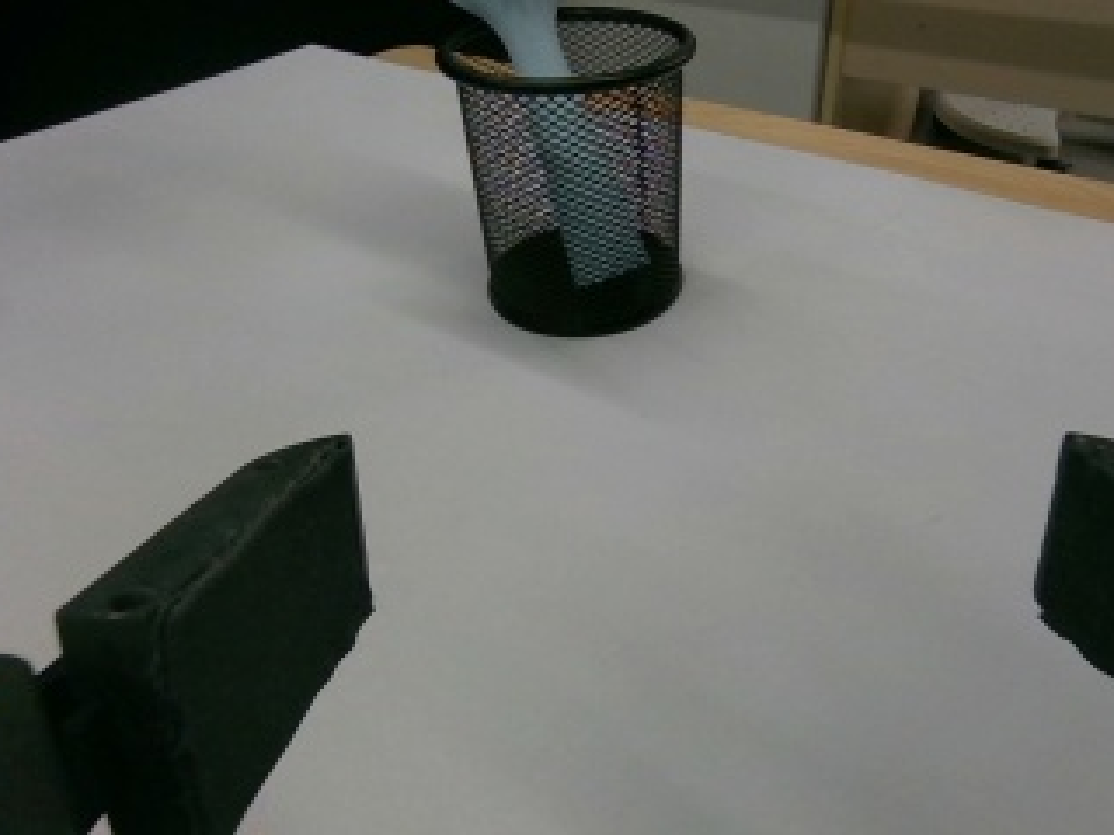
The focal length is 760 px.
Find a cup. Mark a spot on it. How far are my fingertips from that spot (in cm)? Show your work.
Where the fingertips would meet: pixel (695, 460), depth ~ 11.2 cm
Cup: pixel (583, 193), depth ~ 26.0 cm
Forward = object depth - fingertip depth = 26.0 - 11.2 = 14.8 cm
Right of the fingertips ~ -2.7 cm
Down from the fingertips ~ -8.3 cm
Straight-line distance = sqrt(forward**2 + right**2 + down**2) = sqrt(14.8**2 + (-2.7)**2 + (-8.3)**2) = 17.2 cm
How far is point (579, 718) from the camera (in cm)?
17.9
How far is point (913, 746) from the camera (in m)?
0.17
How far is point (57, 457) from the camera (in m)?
0.25
